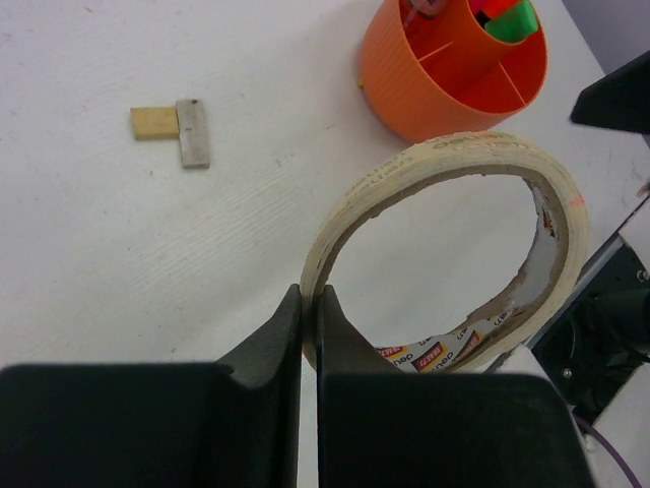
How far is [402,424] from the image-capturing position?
3.1 cm

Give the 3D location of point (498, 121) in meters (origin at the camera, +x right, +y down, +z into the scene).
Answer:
(0.138, -0.104, 0.325)

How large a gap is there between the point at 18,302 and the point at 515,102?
397 mm

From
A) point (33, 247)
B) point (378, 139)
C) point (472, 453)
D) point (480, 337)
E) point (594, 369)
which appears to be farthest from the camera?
point (594, 369)

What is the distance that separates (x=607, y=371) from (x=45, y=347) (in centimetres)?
52.8

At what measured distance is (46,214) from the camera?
273 mm

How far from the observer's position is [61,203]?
0.28 metres

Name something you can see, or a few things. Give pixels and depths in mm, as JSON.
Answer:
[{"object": "tiny tan block", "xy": [154, 123], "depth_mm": 297}, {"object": "small grey strip", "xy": [193, 132], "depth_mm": 307}]

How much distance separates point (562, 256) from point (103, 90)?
326 millimetres

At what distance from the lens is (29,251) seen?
0.27 meters

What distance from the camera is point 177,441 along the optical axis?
3.3cm

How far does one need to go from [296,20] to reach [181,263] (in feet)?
0.82

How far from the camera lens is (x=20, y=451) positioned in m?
0.03

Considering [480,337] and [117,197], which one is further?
[117,197]

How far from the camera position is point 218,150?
32.3cm

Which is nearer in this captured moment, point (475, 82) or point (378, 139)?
point (475, 82)

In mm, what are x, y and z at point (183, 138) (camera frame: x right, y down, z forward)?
(-114, -83, 304)

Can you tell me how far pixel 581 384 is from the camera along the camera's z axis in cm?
41.2
